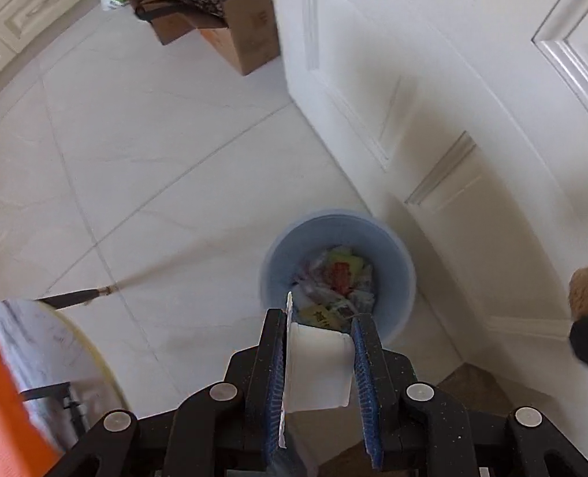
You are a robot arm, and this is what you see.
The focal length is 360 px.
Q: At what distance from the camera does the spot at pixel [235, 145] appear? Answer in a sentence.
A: I'd estimate 41.2 in.
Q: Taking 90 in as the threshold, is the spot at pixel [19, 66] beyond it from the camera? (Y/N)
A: N
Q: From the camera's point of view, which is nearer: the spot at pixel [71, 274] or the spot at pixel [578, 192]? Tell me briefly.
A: Looks like the spot at pixel [578, 192].
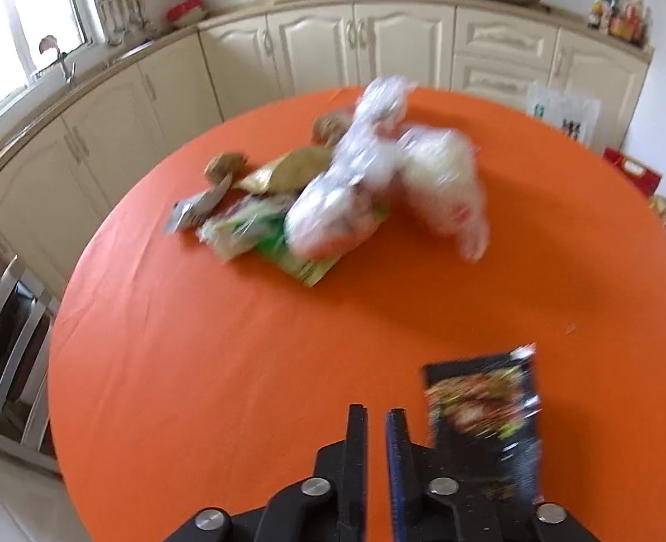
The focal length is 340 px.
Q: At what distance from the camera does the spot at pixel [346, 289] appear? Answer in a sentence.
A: I'd estimate 8.8 in.
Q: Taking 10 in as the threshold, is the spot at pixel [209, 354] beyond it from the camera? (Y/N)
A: N
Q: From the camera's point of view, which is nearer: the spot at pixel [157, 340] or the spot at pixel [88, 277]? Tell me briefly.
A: Looks like the spot at pixel [157, 340].
